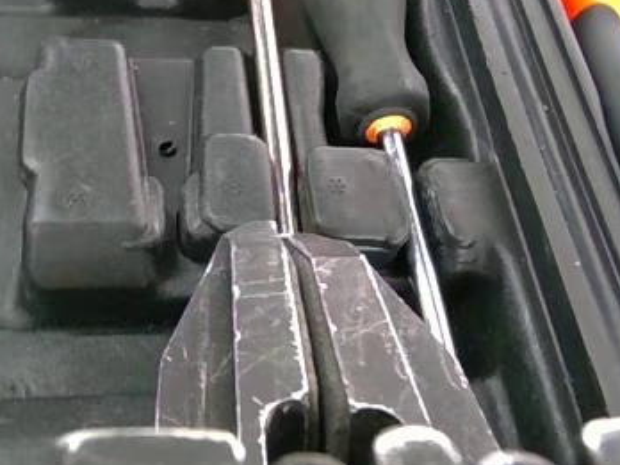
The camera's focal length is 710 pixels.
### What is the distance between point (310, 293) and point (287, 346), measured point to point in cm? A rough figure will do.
1

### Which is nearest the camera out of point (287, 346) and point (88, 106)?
point (287, 346)

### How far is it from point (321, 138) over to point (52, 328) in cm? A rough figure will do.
6

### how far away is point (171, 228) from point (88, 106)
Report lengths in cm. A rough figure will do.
3

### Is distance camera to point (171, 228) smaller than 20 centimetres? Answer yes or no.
Yes.

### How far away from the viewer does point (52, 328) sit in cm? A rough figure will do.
11

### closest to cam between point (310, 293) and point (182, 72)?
point (310, 293)

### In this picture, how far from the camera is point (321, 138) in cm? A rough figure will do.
13

